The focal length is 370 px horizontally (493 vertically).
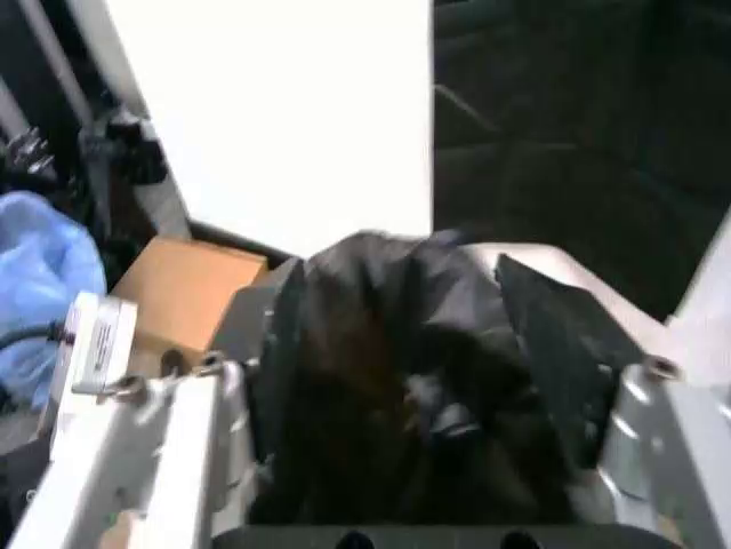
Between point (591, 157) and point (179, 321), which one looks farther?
point (179, 321)

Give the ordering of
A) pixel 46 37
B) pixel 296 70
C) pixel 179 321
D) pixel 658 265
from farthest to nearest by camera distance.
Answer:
1. pixel 46 37
2. pixel 179 321
3. pixel 296 70
4. pixel 658 265

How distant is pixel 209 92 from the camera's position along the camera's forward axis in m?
0.63

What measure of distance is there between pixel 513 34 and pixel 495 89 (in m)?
0.04

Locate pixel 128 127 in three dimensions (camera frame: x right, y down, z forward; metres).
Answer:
(-0.684, -0.335, 1.098)

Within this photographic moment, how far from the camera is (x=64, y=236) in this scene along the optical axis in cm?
66.3

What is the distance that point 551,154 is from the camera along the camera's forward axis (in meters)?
0.42

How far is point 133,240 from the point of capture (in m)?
0.88

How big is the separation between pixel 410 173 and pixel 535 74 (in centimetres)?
19.4

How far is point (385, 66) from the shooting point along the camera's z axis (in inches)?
18.36

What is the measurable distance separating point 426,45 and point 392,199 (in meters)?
0.18

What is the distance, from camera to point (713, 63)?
0.960 feet

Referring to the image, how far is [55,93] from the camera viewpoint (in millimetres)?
962

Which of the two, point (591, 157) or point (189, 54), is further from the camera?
point (189, 54)

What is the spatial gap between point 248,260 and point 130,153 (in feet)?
1.96

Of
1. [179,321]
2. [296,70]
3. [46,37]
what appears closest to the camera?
[296,70]

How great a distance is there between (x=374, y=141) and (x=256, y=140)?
8.91 inches

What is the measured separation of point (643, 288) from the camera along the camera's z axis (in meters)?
0.40

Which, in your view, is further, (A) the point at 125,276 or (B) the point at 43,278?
(A) the point at 125,276

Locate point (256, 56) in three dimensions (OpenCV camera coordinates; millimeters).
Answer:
(-150, -245, 546)

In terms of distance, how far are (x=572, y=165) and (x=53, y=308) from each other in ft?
2.57

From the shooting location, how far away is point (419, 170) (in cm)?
52.3

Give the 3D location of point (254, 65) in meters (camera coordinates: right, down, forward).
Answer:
(-0.157, -0.240, 0.559)
